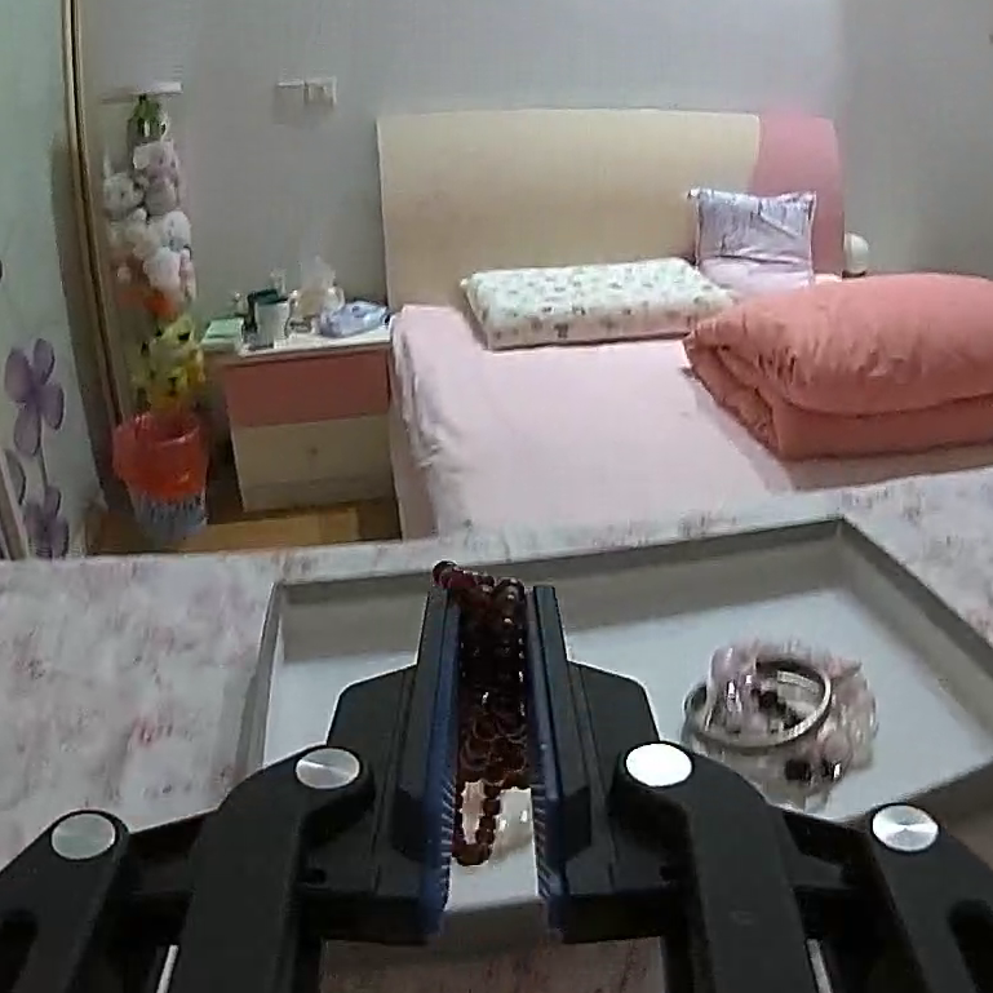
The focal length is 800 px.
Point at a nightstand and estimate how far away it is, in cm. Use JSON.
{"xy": [310, 404], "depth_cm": 206.7}
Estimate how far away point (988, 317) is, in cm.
131.0
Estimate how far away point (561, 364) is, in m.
1.811
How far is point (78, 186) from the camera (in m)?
2.010
